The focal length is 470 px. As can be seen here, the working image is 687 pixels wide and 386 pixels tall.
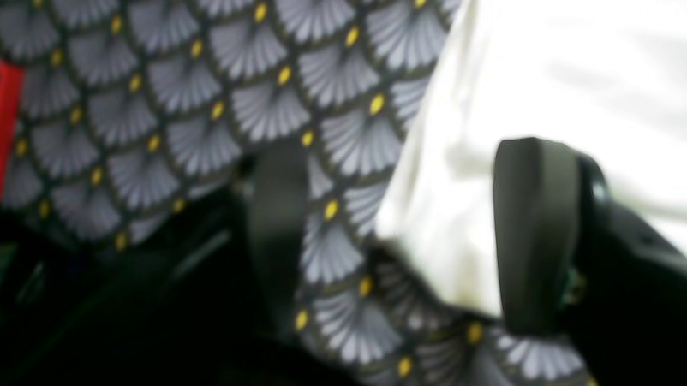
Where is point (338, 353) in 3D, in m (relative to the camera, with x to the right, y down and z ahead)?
(-0.001, 0.056, 0.161)

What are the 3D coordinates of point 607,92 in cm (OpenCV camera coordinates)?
(8.5, -3.2, 14.0)

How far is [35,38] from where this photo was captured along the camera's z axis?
0.706 ft

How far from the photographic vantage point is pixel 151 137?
0.632ft

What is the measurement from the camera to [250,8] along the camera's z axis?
0.183m

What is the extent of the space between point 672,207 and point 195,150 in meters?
0.167

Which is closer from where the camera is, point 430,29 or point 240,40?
point 430,29

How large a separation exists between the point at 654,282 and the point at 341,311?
0.369 ft

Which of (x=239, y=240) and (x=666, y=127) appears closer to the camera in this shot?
(x=239, y=240)

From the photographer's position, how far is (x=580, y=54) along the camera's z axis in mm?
144

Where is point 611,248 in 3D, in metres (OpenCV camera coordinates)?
(0.045, 0.009, 0.073)

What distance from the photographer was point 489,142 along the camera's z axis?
150 mm

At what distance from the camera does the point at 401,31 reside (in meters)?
0.164

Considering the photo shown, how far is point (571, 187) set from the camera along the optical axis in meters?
0.079

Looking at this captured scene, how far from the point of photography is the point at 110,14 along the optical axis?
20.4 centimetres

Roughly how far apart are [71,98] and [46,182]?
0.036m

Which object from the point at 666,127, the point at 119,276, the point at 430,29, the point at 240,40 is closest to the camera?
the point at 119,276

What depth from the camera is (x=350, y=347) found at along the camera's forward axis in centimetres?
16.0

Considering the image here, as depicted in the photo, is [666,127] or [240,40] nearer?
[666,127]

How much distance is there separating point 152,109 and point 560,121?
15.3 cm

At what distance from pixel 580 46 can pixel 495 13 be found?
0.100 ft

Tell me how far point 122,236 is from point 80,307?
0.135 meters

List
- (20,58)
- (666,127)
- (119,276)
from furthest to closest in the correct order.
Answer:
(20,58), (666,127), (119,276)
